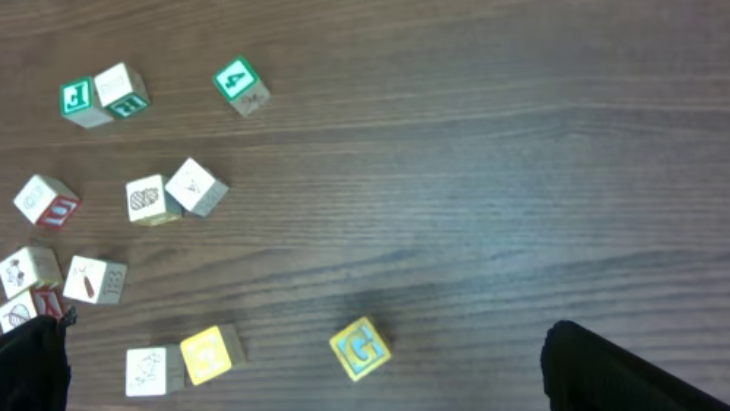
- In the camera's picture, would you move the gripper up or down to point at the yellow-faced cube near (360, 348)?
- Down.
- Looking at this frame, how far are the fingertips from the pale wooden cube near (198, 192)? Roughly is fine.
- 27 cm.
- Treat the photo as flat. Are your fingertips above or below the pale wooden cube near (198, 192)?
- Below.
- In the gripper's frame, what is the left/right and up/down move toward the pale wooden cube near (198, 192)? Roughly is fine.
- Left: 9 cm, then down: 9 cm.
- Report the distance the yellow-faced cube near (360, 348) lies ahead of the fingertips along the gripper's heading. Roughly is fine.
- 15 cm.
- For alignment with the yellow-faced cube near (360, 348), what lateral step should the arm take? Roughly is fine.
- Right: 3 cm.
